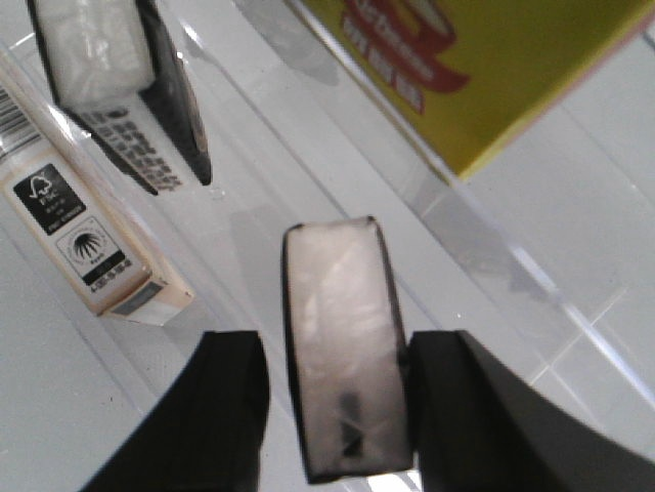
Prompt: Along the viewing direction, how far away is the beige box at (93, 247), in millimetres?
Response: Roughly 170 millimetres.

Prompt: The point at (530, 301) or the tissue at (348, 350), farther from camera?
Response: The point at (530, 301).

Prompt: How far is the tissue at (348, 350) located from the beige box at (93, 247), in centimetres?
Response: They're about 10.7 centimetres apart.

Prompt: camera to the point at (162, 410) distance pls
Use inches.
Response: That's 3.4 inches.

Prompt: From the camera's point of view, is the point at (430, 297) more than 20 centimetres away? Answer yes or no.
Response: Yes

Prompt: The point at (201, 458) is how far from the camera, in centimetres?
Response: Roughly 7.7 centimetres.

